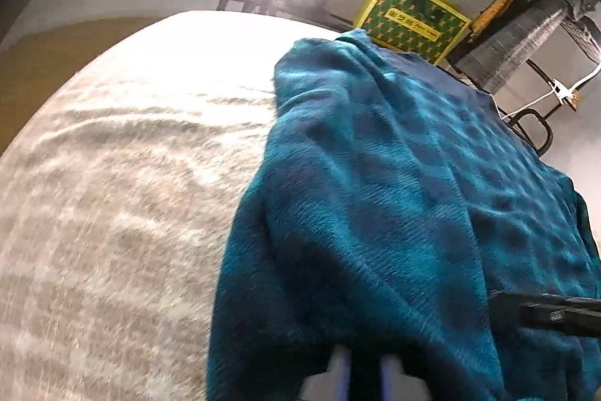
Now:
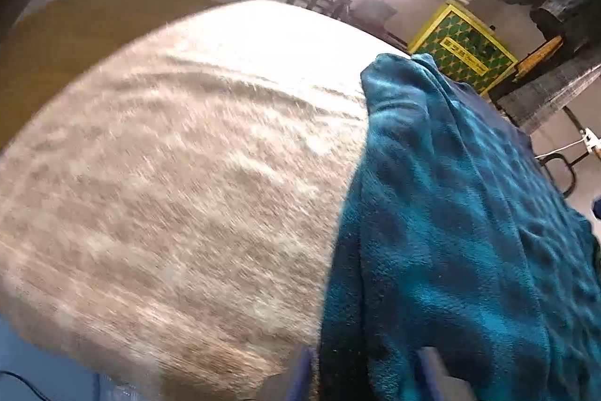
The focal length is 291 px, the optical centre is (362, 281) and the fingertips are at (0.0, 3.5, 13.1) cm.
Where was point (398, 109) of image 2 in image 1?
[308, 102]
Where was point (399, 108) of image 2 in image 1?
[308, 100]
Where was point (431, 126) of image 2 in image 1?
[352, 111]
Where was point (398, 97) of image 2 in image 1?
[311, 87]
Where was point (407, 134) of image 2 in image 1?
[314, 131]
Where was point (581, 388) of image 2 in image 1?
[571, 382]
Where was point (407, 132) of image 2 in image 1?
[313, 128]
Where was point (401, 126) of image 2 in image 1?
[306, 123]
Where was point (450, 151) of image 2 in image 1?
[377, 136]
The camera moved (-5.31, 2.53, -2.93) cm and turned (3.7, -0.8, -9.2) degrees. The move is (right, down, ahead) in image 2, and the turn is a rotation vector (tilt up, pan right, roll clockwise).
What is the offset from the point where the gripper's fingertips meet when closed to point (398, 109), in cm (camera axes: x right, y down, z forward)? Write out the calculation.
In image 1: (308, 102)
Lens distortion: too large to triangulate
Estimated depth ≈ 22.9 cm
Right of the camera ≈ 3.2 cm
Down from the camera ≈ -15.6 cm
Offset = (right, down, depth) − fingertips = (3.2, -15.6, 22.9) − (0.0, 3.5, 13.1) = (3.2, -19.1, 9.8) cm
Between the fingers? no
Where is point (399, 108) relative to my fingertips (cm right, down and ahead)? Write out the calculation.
In image 1: (308, 100)
Lens distortion: too large to triangulate
Estimated depth ≈ 23.0 cm
Right of the camera ≈ 3.3 cm
Down from the camera ≈ -15.8 cm
Offset = (right, down, depth) − fingertips = (3.3, -15.8, 23.0) − (0.0, 3.5, 13.1) = (3.3, -19.3, 9.9) cm
Between the fingers? no
